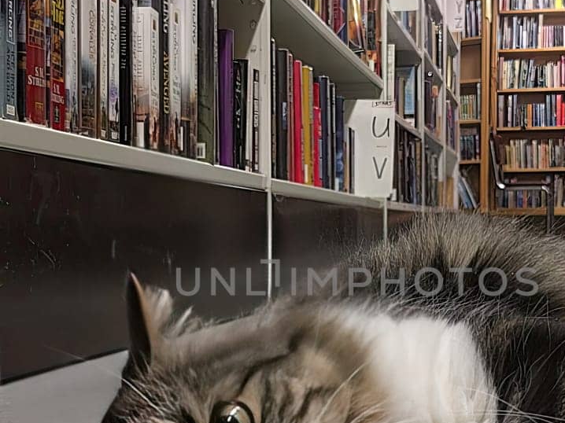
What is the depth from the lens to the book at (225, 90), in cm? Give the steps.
Edge pixels: (226, 29), (226, 167)
Real span parallel to the image plane ~ 27.7 cm
Apparent span = 167 - 29 = 138 px
Focal length ~ 810 px
Depth = focal length * real span / apparent span = 810 * 27.7 / 138 = 162.6 cm
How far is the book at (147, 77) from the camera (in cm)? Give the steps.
Edge pixels: (145, 6), (145, 149)
Real span parallel to the image plane ~ 22.8 cm
Apparent span = 149 - 6 = 143 px
Depth = focal length * real span / apparent span = 810 * 22.8 / 143 = 129.1 cm
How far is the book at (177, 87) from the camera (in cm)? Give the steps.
Edge pixels: (175, 6), (176, 153)
Real span parallel to the image plane ~ 25.2 cm
Apparent span = sqrt((176 - 175)**2 + (153 - 6)**2) = 147 px
Depth = focal length * real span / apparent span = 810 * 25.2 / 147 = 138.9 cm
